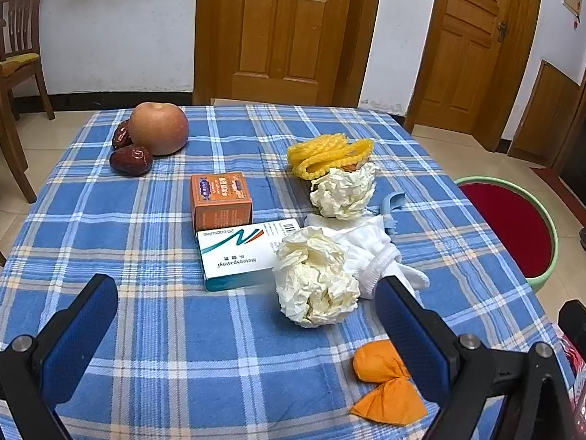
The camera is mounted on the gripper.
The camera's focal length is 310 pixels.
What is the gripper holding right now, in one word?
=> Nothing
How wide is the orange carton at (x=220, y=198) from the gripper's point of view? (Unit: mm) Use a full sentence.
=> Side to side, the width of the orange carton at (x=220, y=198) is about 50 millimeters.
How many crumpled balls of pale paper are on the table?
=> There are two crumpled balls of pale paper.
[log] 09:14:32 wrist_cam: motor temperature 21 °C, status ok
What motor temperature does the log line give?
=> The log line gives a motor temperature of 21 °C.
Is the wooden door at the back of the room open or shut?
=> The wooden door at the back is shut.
